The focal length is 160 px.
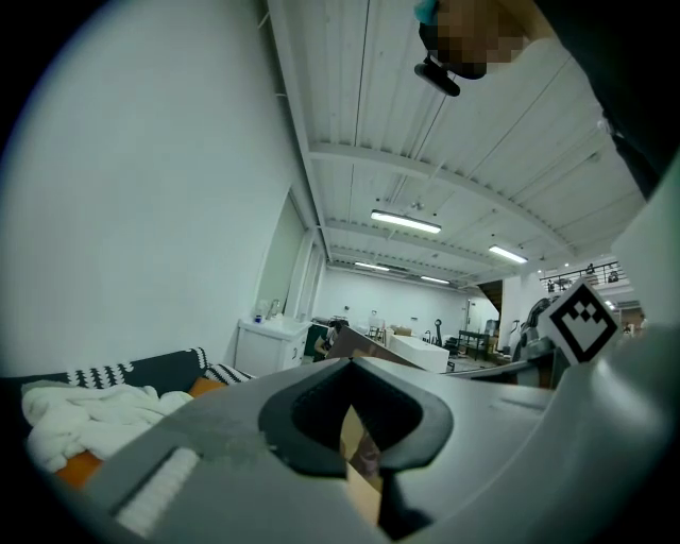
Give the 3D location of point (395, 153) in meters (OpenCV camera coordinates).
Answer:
(0.596, -1.476, 1.585)

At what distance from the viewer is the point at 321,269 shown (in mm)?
4633

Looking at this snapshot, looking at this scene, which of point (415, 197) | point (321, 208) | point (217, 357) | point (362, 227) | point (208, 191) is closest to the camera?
point (208, 191)

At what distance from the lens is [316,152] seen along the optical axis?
5.105 feet

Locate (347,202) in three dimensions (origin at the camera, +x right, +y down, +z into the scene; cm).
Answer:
(4.9, -140.3, 282.4)

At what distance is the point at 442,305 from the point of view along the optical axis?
15.190 feet

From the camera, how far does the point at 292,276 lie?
3.21 meters

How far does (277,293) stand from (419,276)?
4.12m

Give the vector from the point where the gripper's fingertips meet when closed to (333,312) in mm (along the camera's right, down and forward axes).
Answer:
(-374, 997, 4647)

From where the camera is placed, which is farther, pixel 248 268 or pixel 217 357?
pixel 248 268

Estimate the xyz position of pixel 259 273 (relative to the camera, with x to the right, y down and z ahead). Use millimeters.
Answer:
(-853, -44, 1499)

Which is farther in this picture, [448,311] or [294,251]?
[448,311]

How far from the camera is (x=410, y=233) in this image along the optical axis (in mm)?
3453

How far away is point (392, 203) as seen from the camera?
256.5 centimetres

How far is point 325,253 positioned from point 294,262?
1.58 m

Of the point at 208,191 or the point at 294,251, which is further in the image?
the point at 294,251

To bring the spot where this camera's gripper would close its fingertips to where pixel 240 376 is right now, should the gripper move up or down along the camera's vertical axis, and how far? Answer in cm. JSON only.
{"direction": "down", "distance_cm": 51.9}

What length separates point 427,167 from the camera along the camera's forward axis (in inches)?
61.92

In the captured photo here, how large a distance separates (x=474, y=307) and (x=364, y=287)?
3.54m

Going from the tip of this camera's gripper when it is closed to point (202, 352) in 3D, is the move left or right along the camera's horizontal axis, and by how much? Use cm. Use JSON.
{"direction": "left", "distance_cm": 88.1}

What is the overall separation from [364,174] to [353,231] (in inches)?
60.91

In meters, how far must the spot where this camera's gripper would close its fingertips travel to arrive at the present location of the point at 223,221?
1.19

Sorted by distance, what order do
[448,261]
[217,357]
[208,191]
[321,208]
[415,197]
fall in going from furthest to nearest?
[448,261] → [321,208] → [415,197] → [217,357] → [208,191]

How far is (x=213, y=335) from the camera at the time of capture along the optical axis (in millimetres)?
896

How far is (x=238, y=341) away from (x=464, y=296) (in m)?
5.95

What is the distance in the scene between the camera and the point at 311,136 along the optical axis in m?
1.51

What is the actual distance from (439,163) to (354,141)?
1046 millimetres
